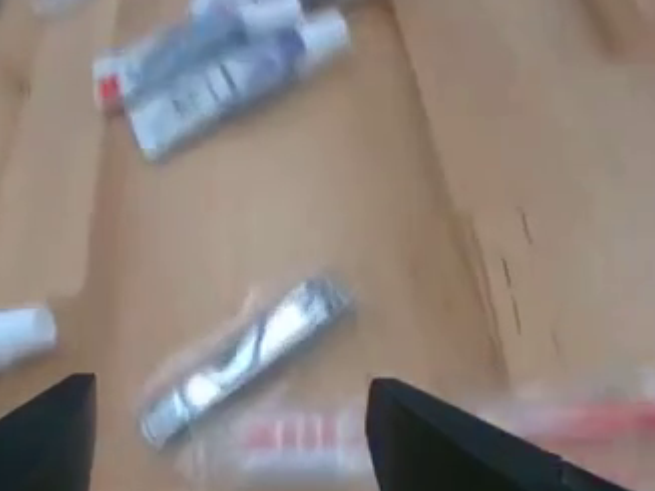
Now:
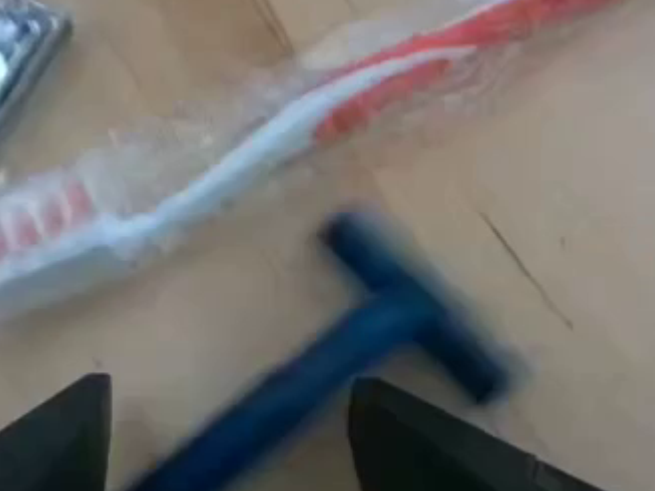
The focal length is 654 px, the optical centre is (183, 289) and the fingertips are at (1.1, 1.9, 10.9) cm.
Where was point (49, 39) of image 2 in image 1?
[339, 313]
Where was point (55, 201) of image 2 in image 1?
[314, 428]
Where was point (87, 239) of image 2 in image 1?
[325, 461]
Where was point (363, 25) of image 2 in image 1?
[567, 380]
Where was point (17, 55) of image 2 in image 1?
[317, 318]
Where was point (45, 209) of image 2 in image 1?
[306, 430]
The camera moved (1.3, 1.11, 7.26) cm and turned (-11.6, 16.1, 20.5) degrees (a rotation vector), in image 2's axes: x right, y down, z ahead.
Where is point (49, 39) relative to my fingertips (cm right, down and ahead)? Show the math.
Match in image 1: (339, 313)
Lens distortion: small
Corrected for the turn = (339, 313) rotated by (11.6, -16.1, -20.5) degrees = (132, 159)
Disparity in y = 159 - 39 = 120 px
Pixels from centre = 159 - 289 = -130 px
Depth = (focal length * move down - pixels from centre * move ahead) / disparity = (654 * 1.11 - (-130) * 7.26) / 120 = (725.94 - (-943.8)) / 120 = 1669.74 / 120 = 13.9 cm
Right of the camera = (x - centre x) * depth / focal length = (49 - 183) * 13.9 / 654 = -2.8 cm
Down from the camera = (y - centre y) * depth / focal length = (39 - 289) * 13.9 / 654 = -5.3 cm
Offset = (right, down, depth) - fingertips = (-2.8, -5.3, 13.9) - (1.1, 1.9, 10.9) = (-3.9, -7.2, 3.0) cm
Would the fingertips close on that exact spot? no
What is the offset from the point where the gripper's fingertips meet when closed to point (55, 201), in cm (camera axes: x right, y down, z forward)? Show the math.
Match in image 1: (314, 428)
Lens distortion: small
Corrected for the turn = (314, 428) rotated by (11.6, -16.1, -20.5) degrees = (147, 274)
Disparity in x = 147 - 55 = 92 px
Pixels from centre = 147 - 183 = -36 px
Depth = (focal length * move right - pixels from centre * move ahead) / disparity = (654 * 1.3 - (-36) * 7.26) / 92 = (850.2 - (-261.36)) / 92 = 1111.56 / 92 = 12.1 cm
Right of the camera = (x - centre x) * depth / focal length = (55 - 183) * 12.1 / 654 = -2.4 cm
Down from the camera = (y - centre y) * depth / focal length = (201 - 289) * 12.1 / 654 = -1.6 cm
Offset = (right, down, depth) - fingertips = (-2.4, -1.6, 12.1) - (1.1, 1.9, 10.9) = (-3.5, -3.5, 1.2) cm
Would the fingertips close on that exact spot? no
